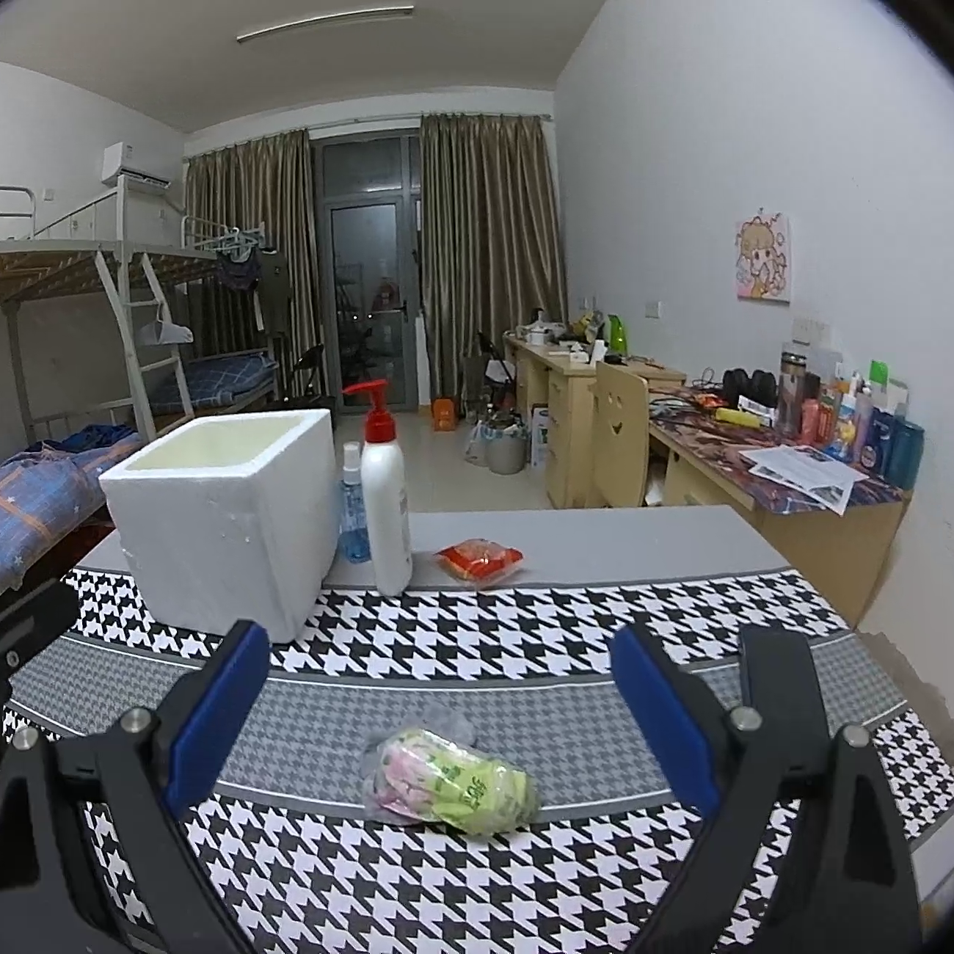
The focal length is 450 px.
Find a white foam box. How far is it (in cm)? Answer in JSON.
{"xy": [224, 511], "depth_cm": 30.5}
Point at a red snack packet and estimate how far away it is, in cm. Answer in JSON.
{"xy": [476, 561], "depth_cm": 43.4}
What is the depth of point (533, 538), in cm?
51.3
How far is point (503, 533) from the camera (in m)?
0.53
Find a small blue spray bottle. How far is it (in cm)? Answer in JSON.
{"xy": [350, 551], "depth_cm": 48.4}
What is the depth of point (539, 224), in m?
3.18
